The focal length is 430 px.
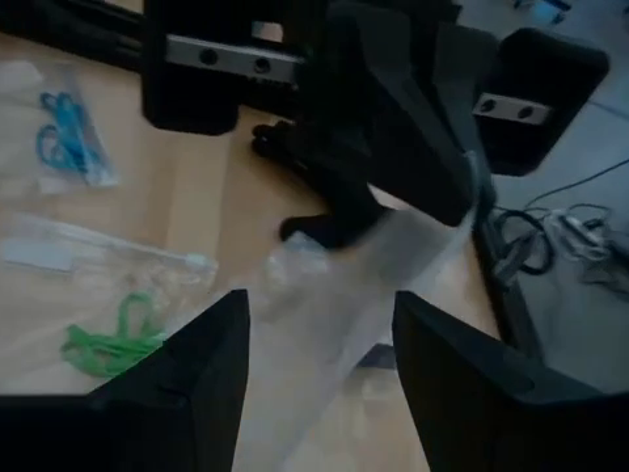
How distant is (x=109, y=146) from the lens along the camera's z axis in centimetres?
36.4

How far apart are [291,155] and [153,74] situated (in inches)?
11.36

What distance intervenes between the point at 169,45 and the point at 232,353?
114 mm

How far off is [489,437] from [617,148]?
325.4cm

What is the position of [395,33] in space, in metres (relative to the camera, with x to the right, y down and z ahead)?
(0.027, -0.069, 0.148)

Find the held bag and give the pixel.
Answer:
(379, 274)

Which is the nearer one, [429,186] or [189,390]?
[189,390]

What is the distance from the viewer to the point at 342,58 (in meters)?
0.15

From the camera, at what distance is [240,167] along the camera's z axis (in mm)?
419

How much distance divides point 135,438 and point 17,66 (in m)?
0.45

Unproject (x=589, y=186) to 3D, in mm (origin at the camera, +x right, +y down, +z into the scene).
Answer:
(1404, -253, 2314)

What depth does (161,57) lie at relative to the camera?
14.5 centimetres

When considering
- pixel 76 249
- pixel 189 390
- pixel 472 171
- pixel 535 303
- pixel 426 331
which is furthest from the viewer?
pixel 535 303

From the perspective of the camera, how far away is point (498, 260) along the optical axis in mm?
484

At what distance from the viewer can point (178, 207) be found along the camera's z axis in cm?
36.3

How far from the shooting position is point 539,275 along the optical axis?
1754mm

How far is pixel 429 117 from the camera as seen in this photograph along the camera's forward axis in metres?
0.14

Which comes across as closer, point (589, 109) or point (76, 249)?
point (76, 249)
